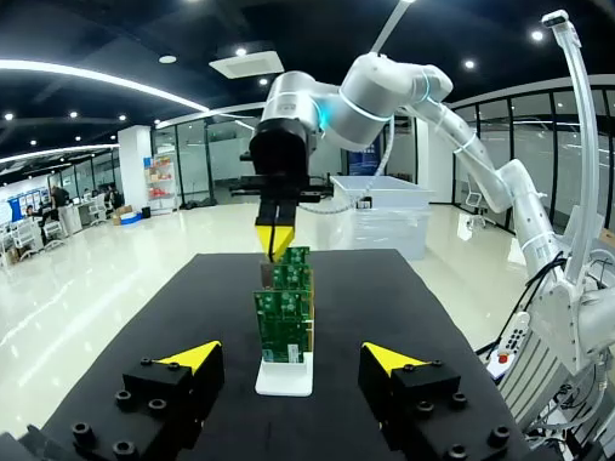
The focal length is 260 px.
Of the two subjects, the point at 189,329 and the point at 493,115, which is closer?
the point at 189,329

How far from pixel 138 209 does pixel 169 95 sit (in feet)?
9.877

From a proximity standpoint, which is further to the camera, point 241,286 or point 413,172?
point 413,172

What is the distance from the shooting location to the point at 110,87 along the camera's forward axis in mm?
2753

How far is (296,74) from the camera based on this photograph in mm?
425

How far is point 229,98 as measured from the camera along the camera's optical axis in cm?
484.5

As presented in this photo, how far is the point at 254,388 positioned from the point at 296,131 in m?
0.348

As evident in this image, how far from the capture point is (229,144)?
528.5 cm

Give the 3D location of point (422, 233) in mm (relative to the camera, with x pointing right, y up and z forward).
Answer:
(1217, -15, 2511)

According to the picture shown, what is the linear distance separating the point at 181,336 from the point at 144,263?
2943mm

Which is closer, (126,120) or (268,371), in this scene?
(268,371)

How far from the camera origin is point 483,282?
212.0cm

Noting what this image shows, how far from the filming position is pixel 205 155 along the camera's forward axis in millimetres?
5280

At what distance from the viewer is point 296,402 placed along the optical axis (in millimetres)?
285

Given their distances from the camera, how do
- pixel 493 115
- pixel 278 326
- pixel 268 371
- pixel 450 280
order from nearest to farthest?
pixel 278 326
pixel 268 371
pixel 450 280
pixel 493 115

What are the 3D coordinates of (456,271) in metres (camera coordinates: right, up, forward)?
(1.615, -0.406, 2.396)

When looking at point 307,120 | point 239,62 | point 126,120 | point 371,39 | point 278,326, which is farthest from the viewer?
point 126,120

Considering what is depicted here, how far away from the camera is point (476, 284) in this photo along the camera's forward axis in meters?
2.090

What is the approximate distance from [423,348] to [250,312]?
1.143ft

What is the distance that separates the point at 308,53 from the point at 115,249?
4250 millimetres

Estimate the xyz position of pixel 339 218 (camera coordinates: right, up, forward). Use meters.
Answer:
(0.356, 0.132, 2.878)

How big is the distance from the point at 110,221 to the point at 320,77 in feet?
20.178

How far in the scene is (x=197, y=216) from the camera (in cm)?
494.0
